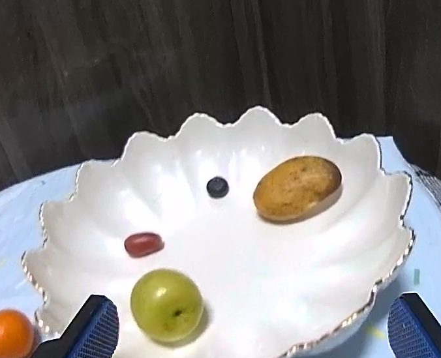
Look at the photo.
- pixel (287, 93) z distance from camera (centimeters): 65
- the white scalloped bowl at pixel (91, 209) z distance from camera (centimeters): 35
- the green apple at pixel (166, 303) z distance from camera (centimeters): 24
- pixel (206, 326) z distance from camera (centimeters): 27
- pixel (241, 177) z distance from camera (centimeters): 39
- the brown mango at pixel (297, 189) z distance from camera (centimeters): 32
